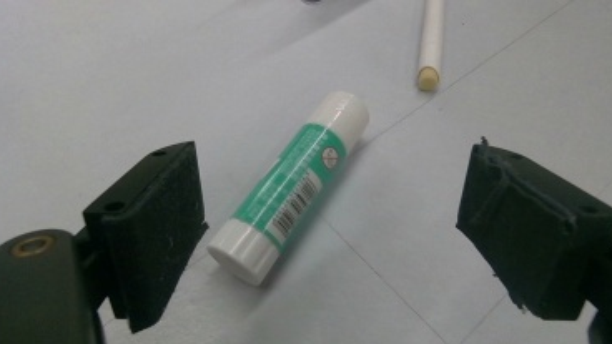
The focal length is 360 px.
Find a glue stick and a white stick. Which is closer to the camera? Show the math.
Glue stick: at (246, 245), depth ≈ 13.4 cm
White stick: at (433, 19), depth ≈ 22.9 cm
Comparison: 13.4 < 22.9
Answer: glue stick
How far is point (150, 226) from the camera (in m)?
0.079
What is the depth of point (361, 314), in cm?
14.1
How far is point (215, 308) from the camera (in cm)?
14.4
